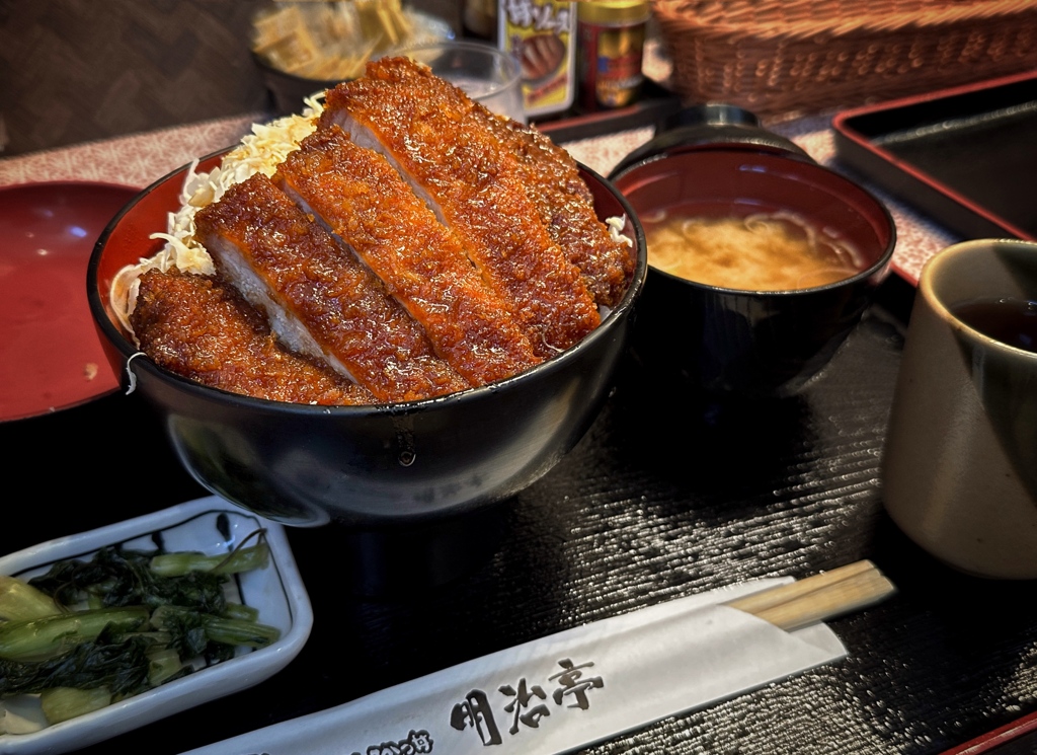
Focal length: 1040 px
Seen from the camera, the shredded cabbage lies at a depth of 32.3 centimetres.
In reality, the wooden chopstick is 1.3 centimetres wide.
From the lens, the fried pork cutlet located at x=472, y=198 is about 28.8 centimetres away.
